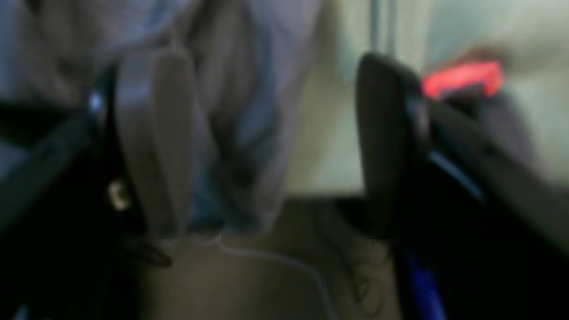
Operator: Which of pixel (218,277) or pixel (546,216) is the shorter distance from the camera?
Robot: pixel (546,216)
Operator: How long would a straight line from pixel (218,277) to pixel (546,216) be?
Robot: 931 mm
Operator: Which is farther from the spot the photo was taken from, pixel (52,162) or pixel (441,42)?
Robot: pixel (441,42)
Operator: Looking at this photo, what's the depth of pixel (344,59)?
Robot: 161 mm
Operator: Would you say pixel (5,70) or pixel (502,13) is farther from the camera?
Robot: pixel (502,13)
